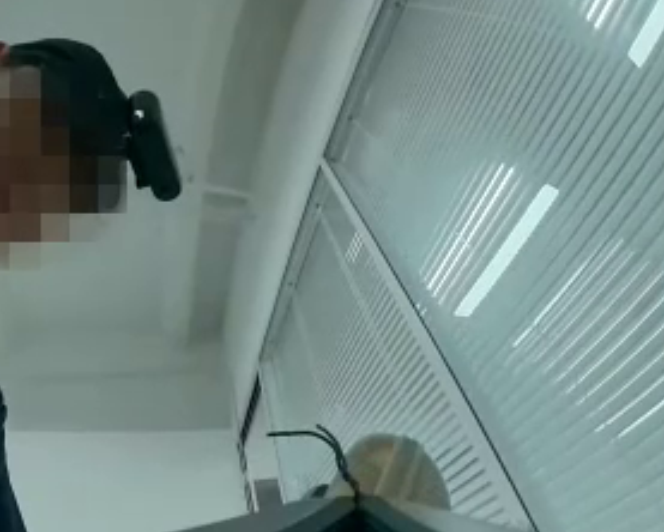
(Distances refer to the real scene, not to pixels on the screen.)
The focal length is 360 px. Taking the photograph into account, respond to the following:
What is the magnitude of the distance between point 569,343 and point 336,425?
0.780 meters

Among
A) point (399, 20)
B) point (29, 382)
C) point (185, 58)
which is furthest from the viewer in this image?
point (29, 382)

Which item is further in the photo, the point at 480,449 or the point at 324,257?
the point at 324,257

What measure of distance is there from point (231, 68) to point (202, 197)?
83.4 centimetres

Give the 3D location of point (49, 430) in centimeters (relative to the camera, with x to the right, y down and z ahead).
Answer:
(-213.8, 113.4, 216.3)

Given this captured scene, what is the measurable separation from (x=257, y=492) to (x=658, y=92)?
8.705 ft

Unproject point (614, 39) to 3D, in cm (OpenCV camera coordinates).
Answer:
(38.1, -33.3, 39.2)

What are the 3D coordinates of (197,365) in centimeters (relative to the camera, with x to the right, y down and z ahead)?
(-117.2, 83.4, 297.0)

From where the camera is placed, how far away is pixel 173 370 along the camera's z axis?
2.864 m

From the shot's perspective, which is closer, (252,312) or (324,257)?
(324,257)

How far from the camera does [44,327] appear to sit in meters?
2.650

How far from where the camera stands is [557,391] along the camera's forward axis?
0.417m

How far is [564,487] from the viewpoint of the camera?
37.0cm

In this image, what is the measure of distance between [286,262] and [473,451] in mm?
1161

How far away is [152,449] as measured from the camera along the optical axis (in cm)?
229.5

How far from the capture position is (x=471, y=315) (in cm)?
59.7

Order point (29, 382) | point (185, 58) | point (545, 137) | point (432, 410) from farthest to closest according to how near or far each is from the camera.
point (29, 382), point (185, 58), point (432, 410), point (545, 137)

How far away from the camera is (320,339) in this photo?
4.001 ft

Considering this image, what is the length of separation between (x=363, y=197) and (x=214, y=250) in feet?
6.261

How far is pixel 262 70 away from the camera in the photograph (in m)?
2.073

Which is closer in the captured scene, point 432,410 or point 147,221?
point 432,410

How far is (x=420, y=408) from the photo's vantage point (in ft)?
2.223

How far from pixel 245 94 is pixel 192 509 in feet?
8.799
